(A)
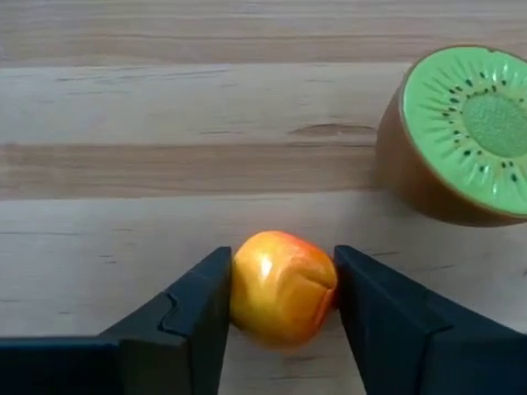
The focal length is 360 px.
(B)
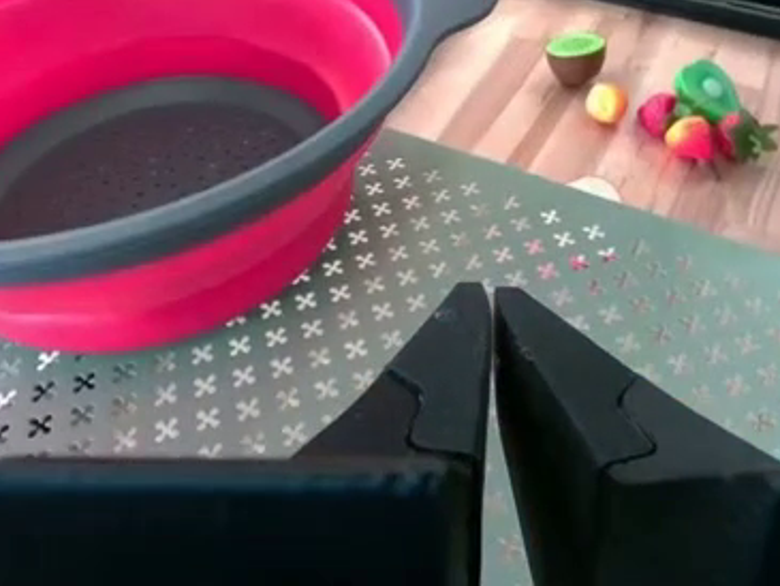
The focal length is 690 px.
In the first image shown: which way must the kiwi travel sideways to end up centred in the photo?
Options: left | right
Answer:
left
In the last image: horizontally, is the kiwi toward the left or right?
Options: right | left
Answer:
right
